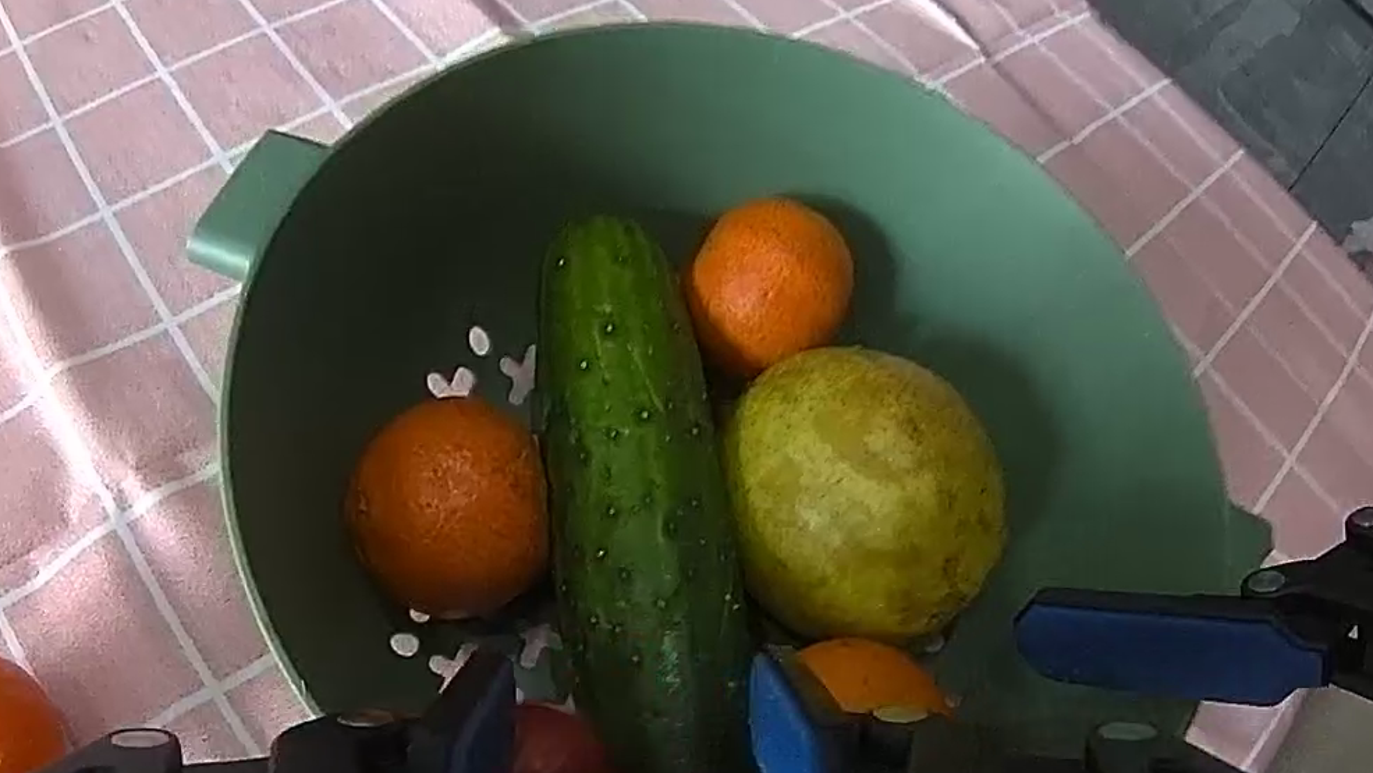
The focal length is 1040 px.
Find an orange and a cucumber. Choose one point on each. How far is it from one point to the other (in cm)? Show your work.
Orange: at (443, 497), depth ≈ 20.1 cm
Cucumber: at (652, 617), depth ≈ 19.3 cm
Offset across the image ≈ 4.6 cm
Depth offset = 20.1 - 19.3 = 0.8 cm
Distance = sqrt(offset across the image^2 + depth offset^2) = sqrt(4.6^2 + 0.8^2) = 4.7 cm
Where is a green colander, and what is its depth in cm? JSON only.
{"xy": [382, 252], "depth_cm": 21.1}
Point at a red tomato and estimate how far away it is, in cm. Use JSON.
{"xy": [559, 769], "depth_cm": 17.6}
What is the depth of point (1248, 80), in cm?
124.1
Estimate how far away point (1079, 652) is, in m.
0.17
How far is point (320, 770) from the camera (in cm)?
9.0
